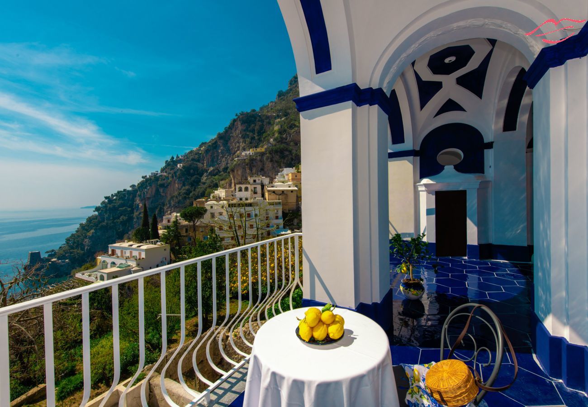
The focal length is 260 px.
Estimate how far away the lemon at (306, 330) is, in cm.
137.9
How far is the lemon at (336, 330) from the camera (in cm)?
138.2
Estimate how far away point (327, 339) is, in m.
1.36
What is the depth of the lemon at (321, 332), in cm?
137.4
